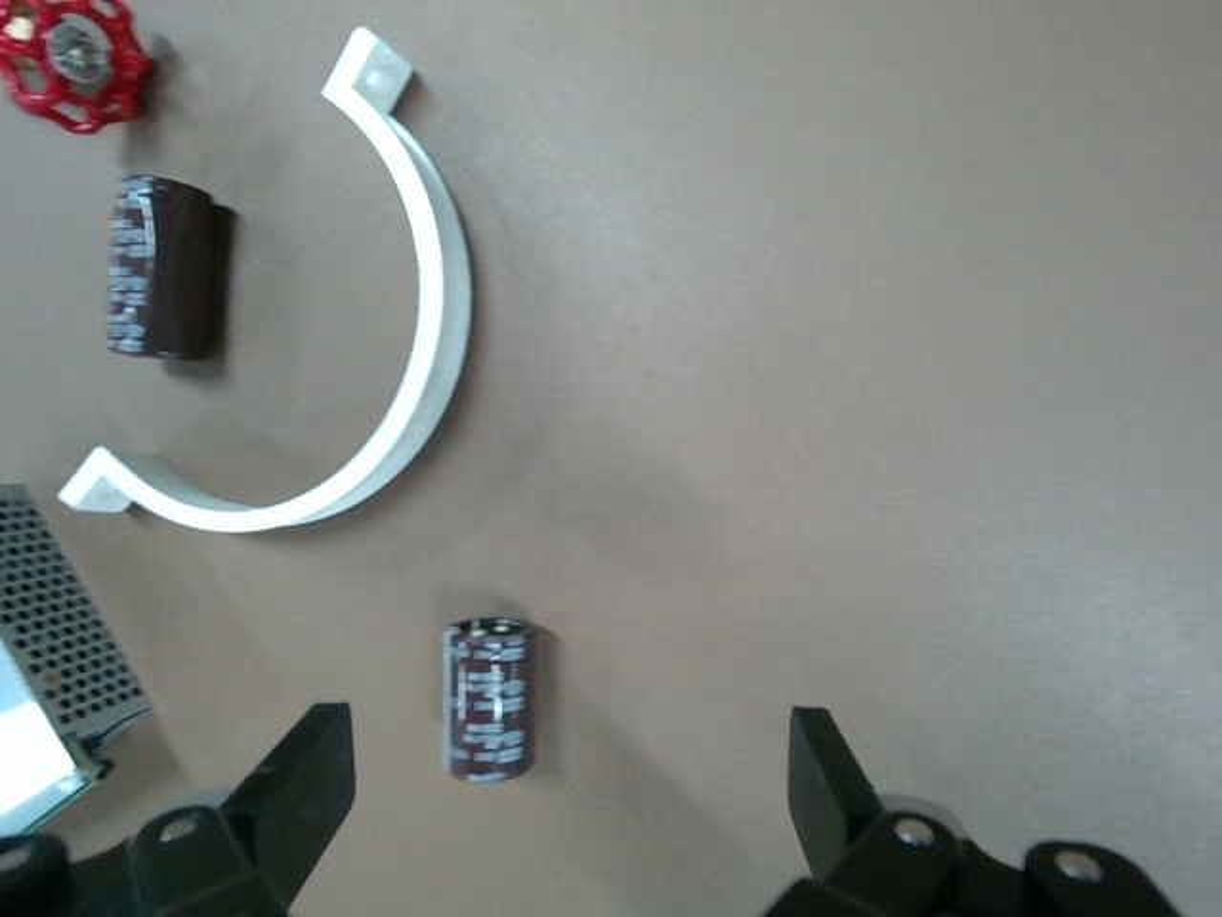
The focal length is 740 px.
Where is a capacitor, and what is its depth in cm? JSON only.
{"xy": [491, 698], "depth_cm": 23.3}
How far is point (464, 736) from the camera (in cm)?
23.4
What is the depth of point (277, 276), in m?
0.272
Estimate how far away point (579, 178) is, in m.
0.248
